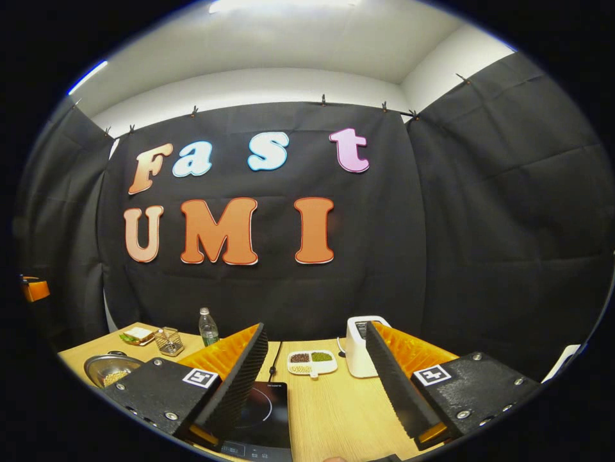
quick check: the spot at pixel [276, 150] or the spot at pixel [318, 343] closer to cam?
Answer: the spot at pixel [318, 343]
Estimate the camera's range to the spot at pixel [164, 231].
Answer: about 84.9 cm
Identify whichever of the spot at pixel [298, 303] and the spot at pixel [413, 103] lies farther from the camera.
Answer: the spot at pixel [413, 103]
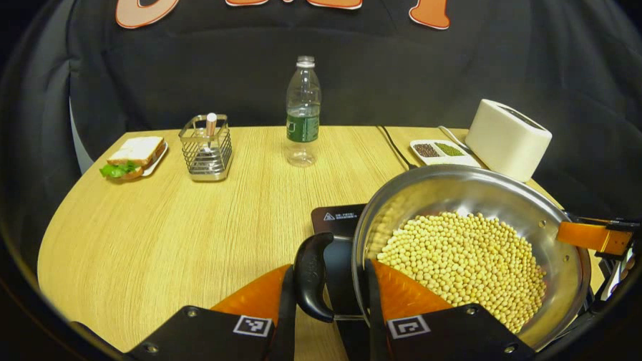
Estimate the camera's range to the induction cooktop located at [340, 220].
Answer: about 28.3 cm
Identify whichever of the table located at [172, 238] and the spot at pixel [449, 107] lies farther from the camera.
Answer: the spot at pixel [449, 107]
